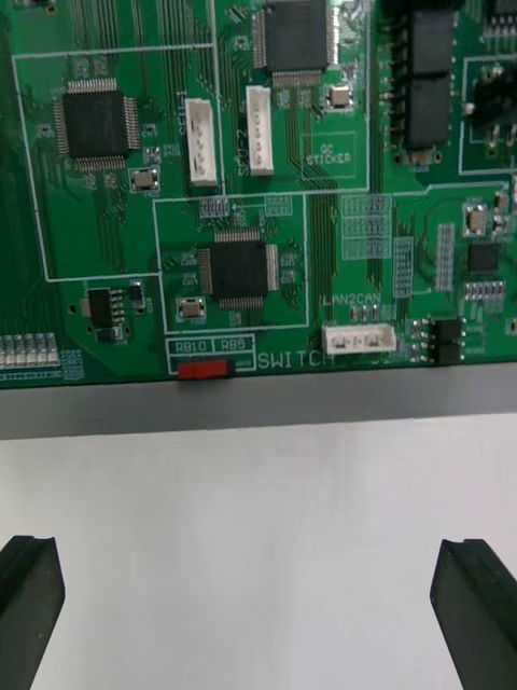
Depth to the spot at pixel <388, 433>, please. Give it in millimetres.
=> 238
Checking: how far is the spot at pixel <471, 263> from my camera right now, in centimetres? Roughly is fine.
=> 7
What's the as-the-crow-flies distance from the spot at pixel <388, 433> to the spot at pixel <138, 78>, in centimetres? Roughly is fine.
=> 22
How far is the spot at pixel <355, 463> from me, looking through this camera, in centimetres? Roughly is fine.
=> 24
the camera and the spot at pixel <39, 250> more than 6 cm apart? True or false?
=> true
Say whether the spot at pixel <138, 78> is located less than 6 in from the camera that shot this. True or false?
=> true
